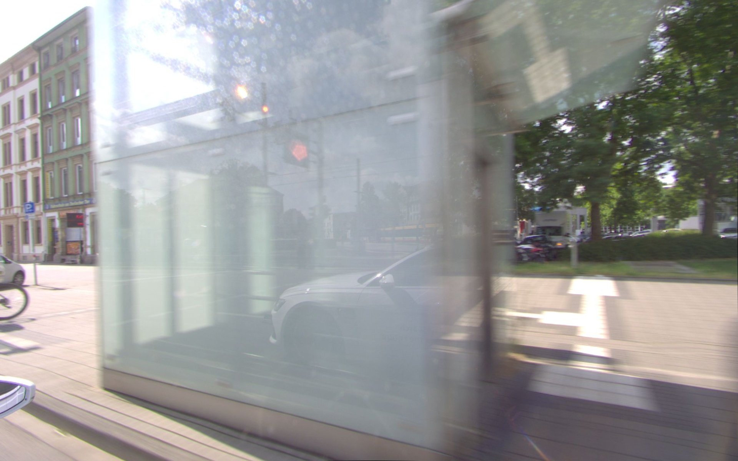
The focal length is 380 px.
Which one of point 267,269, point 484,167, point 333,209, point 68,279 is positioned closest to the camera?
point 333,209

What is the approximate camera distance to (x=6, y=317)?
25.0ft

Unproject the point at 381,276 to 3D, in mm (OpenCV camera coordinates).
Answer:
(68, 221, 2223)

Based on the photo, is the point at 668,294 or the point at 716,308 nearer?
the point at 716,308

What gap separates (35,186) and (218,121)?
39.8 m

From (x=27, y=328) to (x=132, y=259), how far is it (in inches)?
210

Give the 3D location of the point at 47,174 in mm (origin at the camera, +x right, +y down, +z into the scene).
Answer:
(-26218, -4906, 30729)

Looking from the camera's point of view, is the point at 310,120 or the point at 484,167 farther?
the point at 484,167

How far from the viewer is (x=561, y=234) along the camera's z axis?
2615 cm

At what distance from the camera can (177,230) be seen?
3046 millimetres

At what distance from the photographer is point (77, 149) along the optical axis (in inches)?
1105

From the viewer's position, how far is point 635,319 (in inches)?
249

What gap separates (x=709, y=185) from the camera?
22.9 m

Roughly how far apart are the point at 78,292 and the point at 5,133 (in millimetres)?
35296

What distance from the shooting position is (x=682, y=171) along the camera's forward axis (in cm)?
2817

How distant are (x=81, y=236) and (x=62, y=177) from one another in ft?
16.6

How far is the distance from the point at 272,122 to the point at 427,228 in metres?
1.30

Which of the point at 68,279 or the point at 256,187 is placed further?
the point at 68,279

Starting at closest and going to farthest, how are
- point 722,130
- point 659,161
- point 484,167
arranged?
point 484,167 < point 722,130 < point 659,161

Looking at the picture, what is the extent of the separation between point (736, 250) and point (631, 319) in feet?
70.8

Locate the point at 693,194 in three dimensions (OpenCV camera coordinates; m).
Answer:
(22.38, -2.86, 26.04)

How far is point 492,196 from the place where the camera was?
3734 millimetres

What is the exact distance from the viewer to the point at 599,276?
1095 cm
